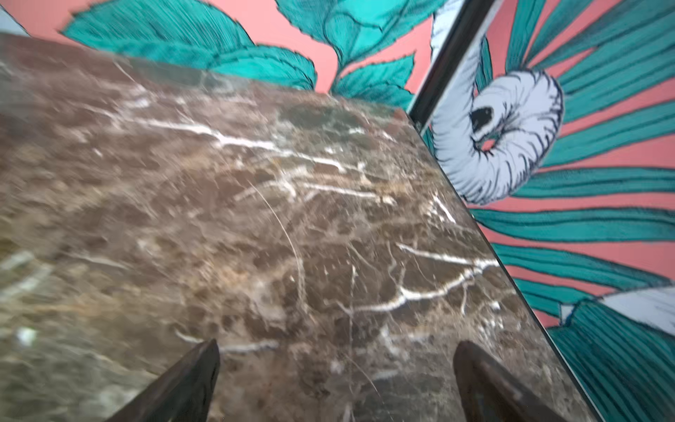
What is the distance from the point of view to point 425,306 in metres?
0.19

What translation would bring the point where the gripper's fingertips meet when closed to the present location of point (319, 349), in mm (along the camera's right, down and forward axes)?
(-9, 29, 59)

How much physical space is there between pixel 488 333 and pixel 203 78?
0.41 metres

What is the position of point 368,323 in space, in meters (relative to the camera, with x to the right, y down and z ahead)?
(0.025, 0.072, 0.173)

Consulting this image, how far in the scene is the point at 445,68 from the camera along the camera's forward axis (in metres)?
0.41

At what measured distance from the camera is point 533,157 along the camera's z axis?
0.942 feet

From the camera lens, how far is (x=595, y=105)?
0.777 ft

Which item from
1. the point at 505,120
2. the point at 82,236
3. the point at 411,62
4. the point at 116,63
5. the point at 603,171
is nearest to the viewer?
the point at 82,236

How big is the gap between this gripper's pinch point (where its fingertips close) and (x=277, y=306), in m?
0.08

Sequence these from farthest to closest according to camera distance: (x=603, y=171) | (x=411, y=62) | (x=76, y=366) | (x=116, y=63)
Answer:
(x=411, y=62) > (x=116, y=63) > (x=603, y=171) > (x=76, y=366)

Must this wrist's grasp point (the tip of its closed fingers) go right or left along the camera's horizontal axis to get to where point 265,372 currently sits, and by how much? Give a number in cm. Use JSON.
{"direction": "left", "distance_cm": 3.9}

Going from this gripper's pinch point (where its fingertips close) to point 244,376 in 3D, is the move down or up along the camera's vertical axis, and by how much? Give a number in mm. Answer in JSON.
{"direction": "down", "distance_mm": 34}

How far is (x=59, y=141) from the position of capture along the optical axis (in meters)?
0.20

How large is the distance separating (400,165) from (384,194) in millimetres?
65

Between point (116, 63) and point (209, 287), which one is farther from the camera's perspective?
point (116, 63)

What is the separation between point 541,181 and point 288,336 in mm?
320

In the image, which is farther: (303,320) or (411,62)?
(411,62)

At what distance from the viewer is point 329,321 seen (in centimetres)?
16.6

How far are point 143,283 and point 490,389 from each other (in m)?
0.18

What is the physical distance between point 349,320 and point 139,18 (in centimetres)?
42.5

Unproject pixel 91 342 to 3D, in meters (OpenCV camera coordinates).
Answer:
(-0.130, 0.062, 0.127)

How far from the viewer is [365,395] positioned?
0.14 metres

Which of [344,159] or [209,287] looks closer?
[209,287]

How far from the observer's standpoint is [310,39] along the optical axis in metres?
0.35

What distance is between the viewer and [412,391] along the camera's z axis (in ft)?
0.50

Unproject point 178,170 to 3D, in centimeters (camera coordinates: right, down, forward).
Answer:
(-13.8, -3.9, 21.0)

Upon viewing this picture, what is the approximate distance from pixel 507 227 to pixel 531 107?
14.2cm
